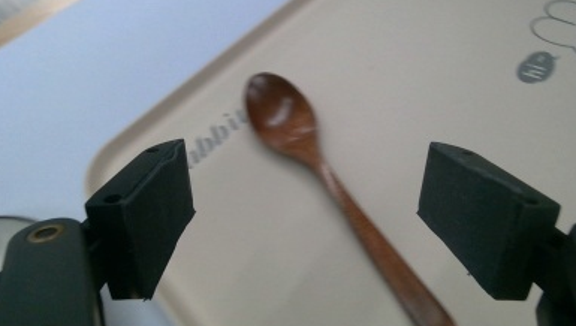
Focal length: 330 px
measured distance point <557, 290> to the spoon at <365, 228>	4.3 inches
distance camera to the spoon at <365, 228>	6.9 inches
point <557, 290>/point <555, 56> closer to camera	Point <557, 290>
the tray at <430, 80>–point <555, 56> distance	3.3 inches
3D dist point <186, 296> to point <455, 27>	10.3 inches
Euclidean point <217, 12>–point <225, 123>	5.3 inches
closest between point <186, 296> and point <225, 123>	Point <186, 296>
